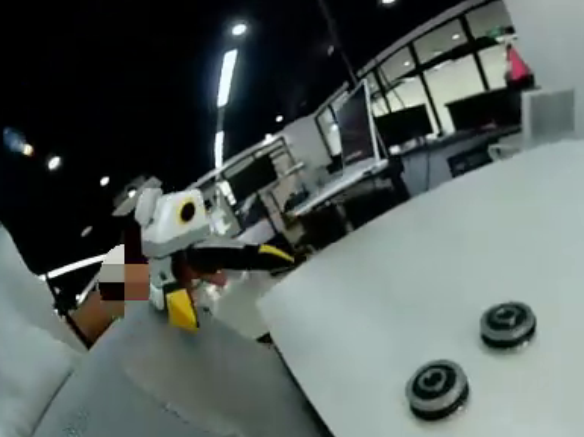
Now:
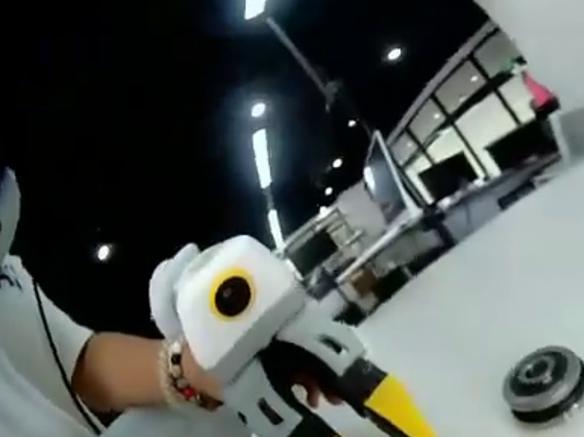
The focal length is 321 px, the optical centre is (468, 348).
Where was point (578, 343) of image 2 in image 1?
[527, 304]
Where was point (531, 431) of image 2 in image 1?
[495, 353]
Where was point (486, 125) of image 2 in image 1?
[453, 82]
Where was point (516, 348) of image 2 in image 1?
[479, 300]
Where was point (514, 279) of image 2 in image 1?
[474, 246]
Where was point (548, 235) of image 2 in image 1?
[504, 213]
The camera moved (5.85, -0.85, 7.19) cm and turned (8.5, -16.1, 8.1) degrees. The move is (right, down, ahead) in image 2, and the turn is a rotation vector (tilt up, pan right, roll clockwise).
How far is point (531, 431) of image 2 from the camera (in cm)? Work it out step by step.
Same point in image 1: (495, 353)
Lens distortion: small
Without the rotation = (495, 353) rotated by (-8.5, 16.1, -8.1) degrees = (596, 392)
Shift in x = 596 - 531 = 65 px
Pixels from centre = 596 - 468 = 128 px
Depth = (focal length * move right - pixels from centre * move ahead) / shift = (321 * 5.85 - 128 * 7.19) / 65 = (1877.85 - 920.32) / 65 = 957.53 / 65 = 14.7 cm
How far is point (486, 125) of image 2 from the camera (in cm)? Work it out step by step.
Same point in image 1: (453, 82)
Lens distortion: too large to triangulate
Depth by eye: about 303.0 cm
